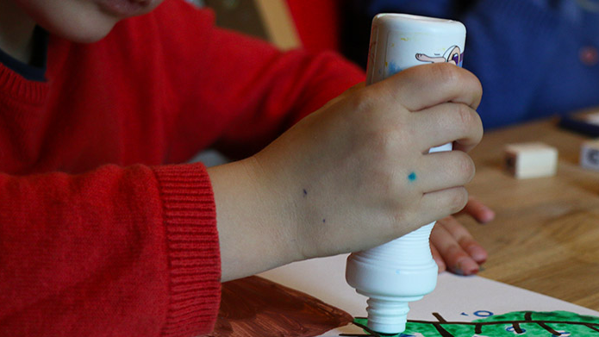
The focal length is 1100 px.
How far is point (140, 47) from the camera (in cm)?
66.9
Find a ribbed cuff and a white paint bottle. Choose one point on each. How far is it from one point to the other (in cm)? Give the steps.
Ribbed cuff: pixel (190, 250), depth ≈ 43.9 cm
White paint bottle: pixel (408, 252), depth ≈ 45.7 cm
Gap in the image plane ≈ 8.7 cm
Depth gap = 45.7 - 43.9 = 1.8 cm
Straight-line distance = √(gap in the image plane² + depth gap²) = √(8.7² + 1.8²) = 8.9 cm
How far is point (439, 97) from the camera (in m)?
0.439
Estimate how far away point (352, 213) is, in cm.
45.0
